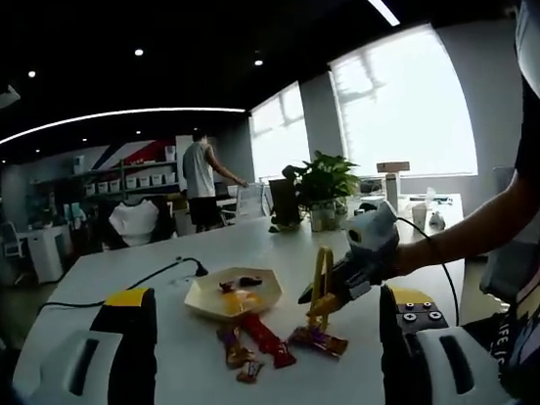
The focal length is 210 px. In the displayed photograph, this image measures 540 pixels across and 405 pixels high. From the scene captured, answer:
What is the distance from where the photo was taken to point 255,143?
428.4cm

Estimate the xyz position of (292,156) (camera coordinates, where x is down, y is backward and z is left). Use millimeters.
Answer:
(-796, -3456, -395)

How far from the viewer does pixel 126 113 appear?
342.4cm

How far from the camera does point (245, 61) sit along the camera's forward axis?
2.641m

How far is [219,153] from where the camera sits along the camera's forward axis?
17.688ft

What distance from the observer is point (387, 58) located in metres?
1.722

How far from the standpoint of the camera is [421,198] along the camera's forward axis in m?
1.237

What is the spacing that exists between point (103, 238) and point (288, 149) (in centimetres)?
315.6

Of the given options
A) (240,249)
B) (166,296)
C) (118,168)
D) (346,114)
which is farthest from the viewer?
(118,168)

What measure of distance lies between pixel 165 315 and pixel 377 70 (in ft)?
9.399

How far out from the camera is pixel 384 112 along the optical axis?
1992mm

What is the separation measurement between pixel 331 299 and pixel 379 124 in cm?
246.5

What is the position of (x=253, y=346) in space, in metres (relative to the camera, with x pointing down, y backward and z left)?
(0.219, -0.255, 0.024)

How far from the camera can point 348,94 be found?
91.71 inches

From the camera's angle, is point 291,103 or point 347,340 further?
point 291,103

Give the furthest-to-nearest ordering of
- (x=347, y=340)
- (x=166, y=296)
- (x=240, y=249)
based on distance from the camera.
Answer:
1. (x=240, y=249)
2. (x=166, y=296)
3. (x=347, y=340)

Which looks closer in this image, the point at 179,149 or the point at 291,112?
the point at 291,112

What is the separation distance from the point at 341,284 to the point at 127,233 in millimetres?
1125

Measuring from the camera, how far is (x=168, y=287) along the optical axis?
467 millimetres

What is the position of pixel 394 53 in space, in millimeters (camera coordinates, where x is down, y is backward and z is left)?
(-1769, -1623, -1494)

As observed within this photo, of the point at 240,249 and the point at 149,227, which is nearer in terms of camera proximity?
the point at 240,249

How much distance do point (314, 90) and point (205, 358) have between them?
3.233 m

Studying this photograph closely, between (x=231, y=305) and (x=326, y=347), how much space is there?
0.642 feet
